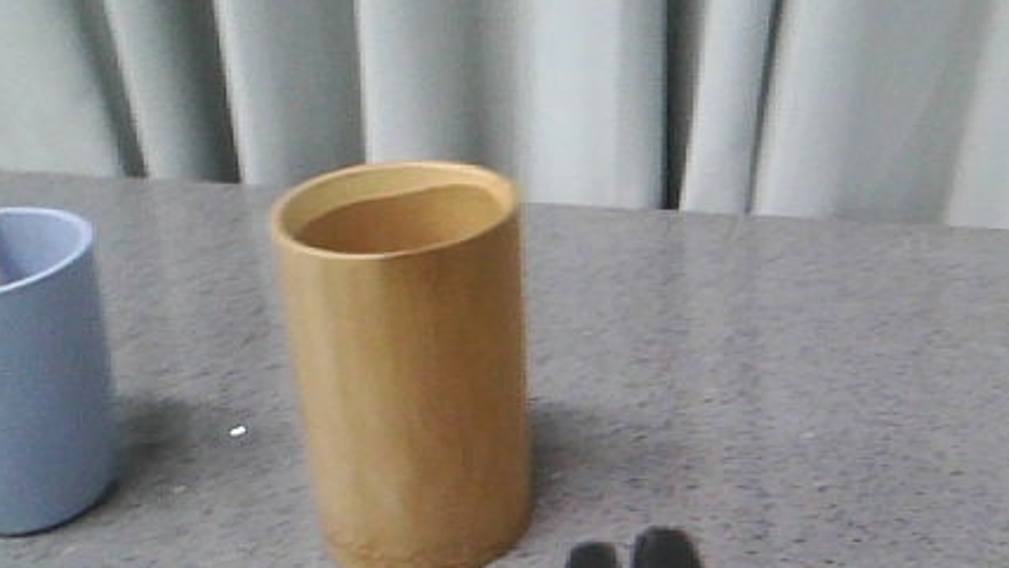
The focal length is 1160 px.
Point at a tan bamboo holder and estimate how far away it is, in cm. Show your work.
Location: (385, 375)
Opposite edges: (298, 381), (523, 364)
Apparent span = sqrt((523 - 298)**2 + (381 - 364)**2) = 226 px
Physical span ~ 7.4 cm
Depth = focal length * physical span / apparent span = 1160 * 7.4 / 226 = 38.0 cm
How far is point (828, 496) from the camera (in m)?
0.454
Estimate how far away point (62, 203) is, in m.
0.714
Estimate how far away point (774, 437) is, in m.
0.488
